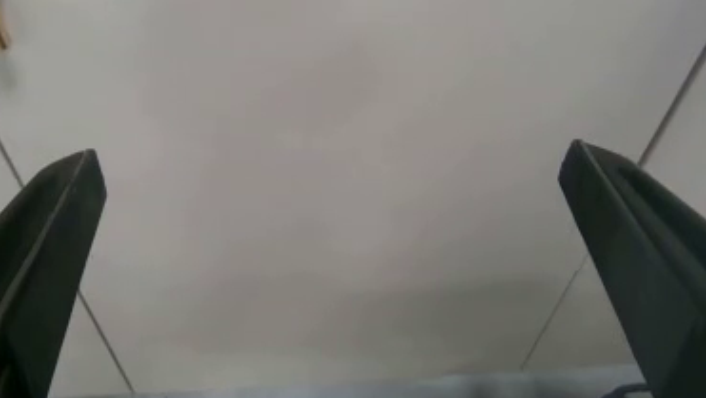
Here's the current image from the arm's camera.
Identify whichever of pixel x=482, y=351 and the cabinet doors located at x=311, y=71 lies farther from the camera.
Pixel x=482, y=351.
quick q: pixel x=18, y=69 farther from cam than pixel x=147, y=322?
No.
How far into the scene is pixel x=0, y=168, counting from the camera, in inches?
Approximately 14.8 inches.
